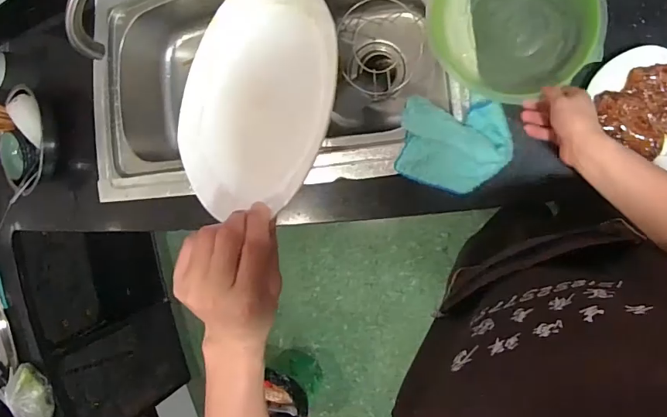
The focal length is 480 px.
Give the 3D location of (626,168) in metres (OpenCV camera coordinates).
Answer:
(0.288, -0.034, 0.408)

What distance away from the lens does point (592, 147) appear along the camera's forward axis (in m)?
0.45

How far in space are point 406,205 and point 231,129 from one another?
16.47 inches

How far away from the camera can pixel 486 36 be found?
63.4 centimetres

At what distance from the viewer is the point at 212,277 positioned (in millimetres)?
332

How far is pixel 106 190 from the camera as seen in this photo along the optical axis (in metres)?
0.95

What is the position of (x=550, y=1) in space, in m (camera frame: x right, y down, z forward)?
(0.304, -0.300, 0.588)

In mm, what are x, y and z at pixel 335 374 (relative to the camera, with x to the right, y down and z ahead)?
(-24, 590, 1643)

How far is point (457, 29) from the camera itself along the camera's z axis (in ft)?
2.08

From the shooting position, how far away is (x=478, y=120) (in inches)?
25.88

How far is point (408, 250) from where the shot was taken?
1.53m

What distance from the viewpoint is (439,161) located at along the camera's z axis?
2.172ft

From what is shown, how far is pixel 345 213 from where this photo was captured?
0.78m
